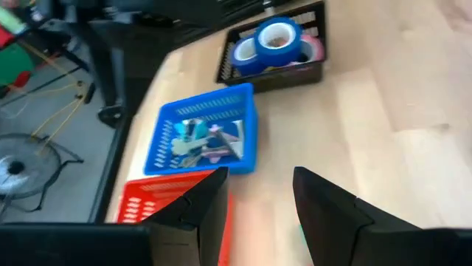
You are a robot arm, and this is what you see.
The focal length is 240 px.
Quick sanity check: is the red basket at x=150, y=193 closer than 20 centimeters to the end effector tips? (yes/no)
no
